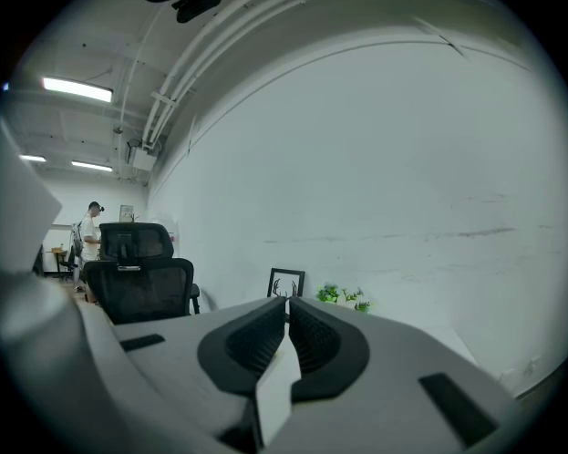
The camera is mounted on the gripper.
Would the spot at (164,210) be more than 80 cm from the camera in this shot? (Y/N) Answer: Y
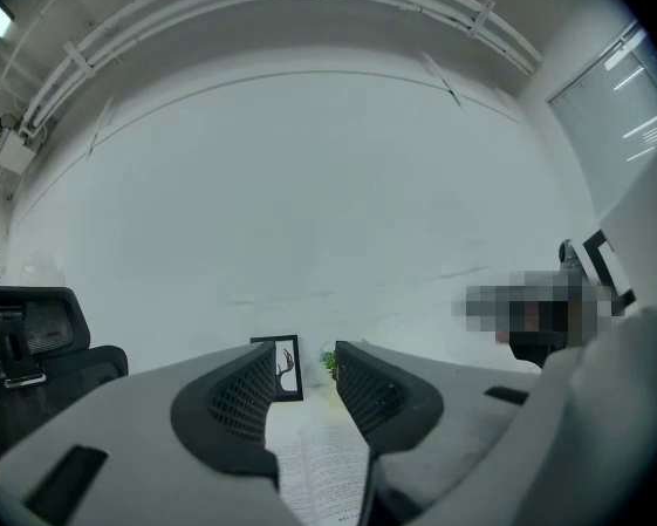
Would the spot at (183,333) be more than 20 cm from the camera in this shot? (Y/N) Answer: Y
